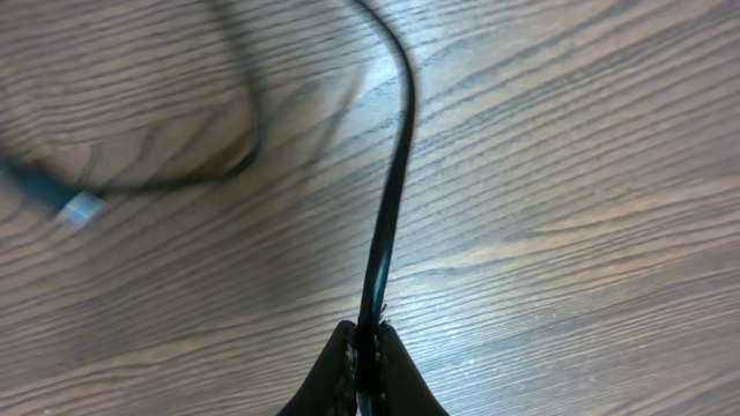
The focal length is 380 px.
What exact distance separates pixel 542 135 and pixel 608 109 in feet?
0.135

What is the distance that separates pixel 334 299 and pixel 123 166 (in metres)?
0.138

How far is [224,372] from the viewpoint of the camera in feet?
0.788

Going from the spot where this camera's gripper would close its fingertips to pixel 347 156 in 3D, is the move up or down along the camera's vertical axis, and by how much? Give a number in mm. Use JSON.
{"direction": "up", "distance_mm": 62}

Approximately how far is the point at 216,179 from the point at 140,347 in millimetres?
119

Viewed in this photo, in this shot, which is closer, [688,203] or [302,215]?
[302,215]

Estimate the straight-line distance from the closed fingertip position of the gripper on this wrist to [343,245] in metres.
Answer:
0.129

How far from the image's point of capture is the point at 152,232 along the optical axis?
8.19 inches

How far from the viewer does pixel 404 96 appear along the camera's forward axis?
0.659 ft

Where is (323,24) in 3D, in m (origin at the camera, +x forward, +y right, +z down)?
(0.186, -0.024, -0.092)

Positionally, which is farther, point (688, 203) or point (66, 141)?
point (688, 203)

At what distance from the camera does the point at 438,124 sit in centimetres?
20.7

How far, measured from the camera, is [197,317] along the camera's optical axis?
22.6 cm

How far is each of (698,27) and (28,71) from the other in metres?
0.349

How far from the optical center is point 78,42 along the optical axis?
17.7 cm

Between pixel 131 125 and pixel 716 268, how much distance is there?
37.8 centimetres

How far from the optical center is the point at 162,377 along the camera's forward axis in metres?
0.236

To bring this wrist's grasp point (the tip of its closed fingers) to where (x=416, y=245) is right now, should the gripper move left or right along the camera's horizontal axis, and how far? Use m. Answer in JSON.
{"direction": "right", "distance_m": 0.029}

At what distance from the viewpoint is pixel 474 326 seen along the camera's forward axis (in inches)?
9.86

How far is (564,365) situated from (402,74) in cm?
23.3

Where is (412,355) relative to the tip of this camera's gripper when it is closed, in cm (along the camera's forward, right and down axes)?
(15.6, 2.9, 6.5)

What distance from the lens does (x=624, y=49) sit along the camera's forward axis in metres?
0.206

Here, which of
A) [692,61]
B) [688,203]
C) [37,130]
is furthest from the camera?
[688,203]

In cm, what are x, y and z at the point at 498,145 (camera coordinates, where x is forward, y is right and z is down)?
(21.5, 7.3, -3.6)

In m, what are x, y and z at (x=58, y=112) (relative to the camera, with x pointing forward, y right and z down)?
(0.185, -0.156, -0.048)

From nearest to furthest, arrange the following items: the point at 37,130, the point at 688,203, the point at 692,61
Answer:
the point at 37,130
the point at 692,61
the point at 688,203

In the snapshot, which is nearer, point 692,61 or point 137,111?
point 137,111
